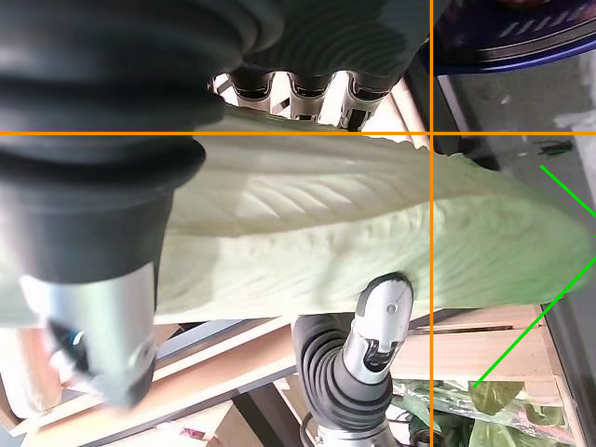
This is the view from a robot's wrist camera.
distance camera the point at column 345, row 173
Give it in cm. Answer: About 11.7 cm.
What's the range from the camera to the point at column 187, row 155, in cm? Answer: About 6.1 cm.
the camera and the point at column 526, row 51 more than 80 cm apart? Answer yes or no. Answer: No.
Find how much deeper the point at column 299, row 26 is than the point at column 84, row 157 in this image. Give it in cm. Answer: About 2.2 cm.
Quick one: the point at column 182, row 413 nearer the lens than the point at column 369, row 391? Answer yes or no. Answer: No.
